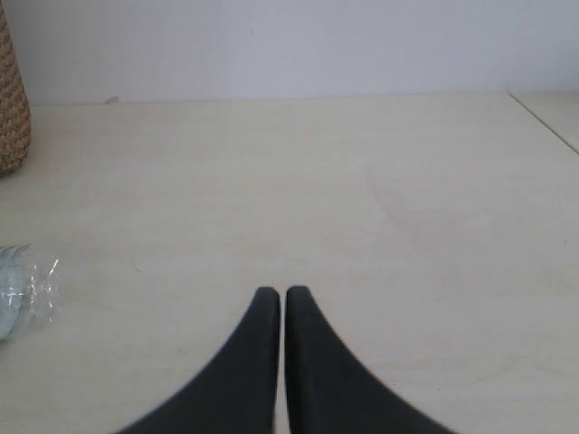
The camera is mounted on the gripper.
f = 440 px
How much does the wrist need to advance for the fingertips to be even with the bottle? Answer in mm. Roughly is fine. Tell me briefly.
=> Looks like 209 mm.
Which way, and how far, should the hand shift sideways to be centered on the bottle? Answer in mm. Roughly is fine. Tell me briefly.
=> Approximately 201 mm to the left.
